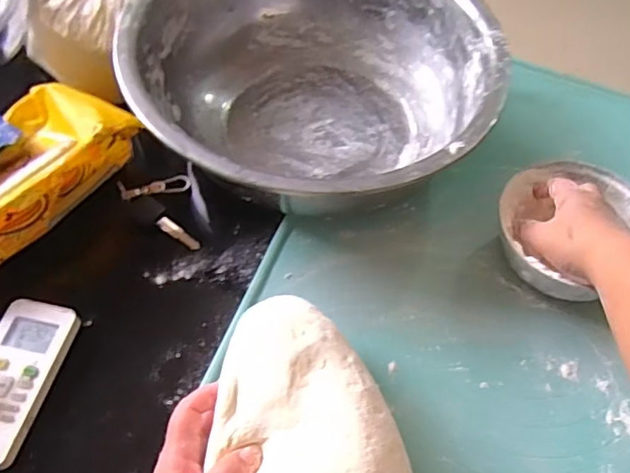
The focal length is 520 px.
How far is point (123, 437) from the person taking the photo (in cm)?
40.6

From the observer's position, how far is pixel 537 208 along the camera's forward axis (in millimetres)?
492

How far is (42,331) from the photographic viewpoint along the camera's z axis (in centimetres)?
44.2

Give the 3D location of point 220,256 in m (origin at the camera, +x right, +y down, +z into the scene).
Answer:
(-0.086, 0.022, 0.504)

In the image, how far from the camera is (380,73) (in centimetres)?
63.8

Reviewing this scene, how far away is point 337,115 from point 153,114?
0.702 feet

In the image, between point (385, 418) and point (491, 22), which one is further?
point (491, 22)

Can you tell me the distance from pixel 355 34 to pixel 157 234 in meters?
0.333

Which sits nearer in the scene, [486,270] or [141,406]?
[141,406]

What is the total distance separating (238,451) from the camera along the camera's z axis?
326mm

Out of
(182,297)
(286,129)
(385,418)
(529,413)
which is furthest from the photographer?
(286,129)

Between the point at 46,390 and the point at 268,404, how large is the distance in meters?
0.200

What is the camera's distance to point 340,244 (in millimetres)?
512

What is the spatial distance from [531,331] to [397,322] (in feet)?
0.413

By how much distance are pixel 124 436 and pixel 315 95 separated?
1.341ft

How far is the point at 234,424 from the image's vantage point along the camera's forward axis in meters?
0.335

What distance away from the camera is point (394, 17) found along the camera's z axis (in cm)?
62.9

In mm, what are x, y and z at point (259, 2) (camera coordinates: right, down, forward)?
(-56, -250, 642)

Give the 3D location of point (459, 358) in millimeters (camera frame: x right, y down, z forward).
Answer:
(129, 108, 441)

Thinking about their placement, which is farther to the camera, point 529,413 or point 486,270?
point 486,270

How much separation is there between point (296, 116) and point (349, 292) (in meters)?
0.223

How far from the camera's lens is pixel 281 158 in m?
0.567

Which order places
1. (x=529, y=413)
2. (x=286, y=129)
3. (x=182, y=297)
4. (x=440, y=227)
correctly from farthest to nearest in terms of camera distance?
(x=286, y=129), (x=440, y=227), (x=182, y=297), (x=529, y=413)
